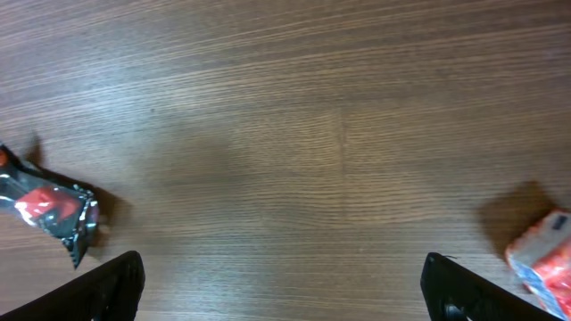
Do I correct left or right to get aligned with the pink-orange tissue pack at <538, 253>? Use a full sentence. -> To center on the pink-orange tissue pack at <538, 253>, the arm must translate right.
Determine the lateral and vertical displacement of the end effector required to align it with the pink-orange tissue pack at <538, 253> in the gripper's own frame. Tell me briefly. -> You'd move 17.8cm to the right and 7.2cm down.
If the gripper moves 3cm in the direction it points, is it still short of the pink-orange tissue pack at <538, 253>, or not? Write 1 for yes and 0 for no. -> 1
